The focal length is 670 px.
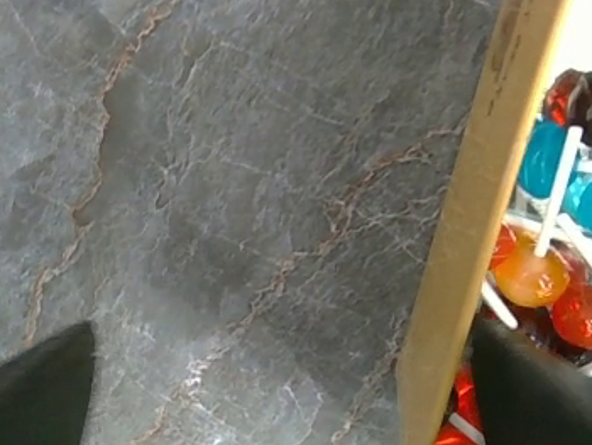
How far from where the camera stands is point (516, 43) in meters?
0.117

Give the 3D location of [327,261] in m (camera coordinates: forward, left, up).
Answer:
(0.163, -0.008, -0.010)

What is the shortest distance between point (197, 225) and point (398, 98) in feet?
0.187

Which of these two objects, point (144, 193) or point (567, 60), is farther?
point (144, 193)

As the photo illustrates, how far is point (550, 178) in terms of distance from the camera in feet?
0.458

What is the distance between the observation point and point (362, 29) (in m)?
0.147

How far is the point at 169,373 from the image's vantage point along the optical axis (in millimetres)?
177

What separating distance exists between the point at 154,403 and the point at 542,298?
105 mm

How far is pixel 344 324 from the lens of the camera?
6.58 inches

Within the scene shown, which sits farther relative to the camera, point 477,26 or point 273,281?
point 273,281

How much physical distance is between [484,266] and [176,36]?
3.45 inches

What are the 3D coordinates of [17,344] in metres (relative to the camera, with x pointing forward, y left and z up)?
(0.180, 0.077, -0.034)

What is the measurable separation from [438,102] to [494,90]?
0.076ft

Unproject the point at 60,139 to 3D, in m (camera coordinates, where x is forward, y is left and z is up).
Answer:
(0.161, 0.057, 0.020)

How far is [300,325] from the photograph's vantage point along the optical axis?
0.169 meters

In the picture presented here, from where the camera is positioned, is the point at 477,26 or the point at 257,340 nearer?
the point at 477,26

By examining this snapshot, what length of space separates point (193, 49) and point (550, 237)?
0.089 meters

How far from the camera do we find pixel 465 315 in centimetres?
11.0

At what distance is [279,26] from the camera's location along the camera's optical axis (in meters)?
0.148

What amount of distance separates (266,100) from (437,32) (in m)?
0.040

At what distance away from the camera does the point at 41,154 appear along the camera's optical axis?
6.42 inches
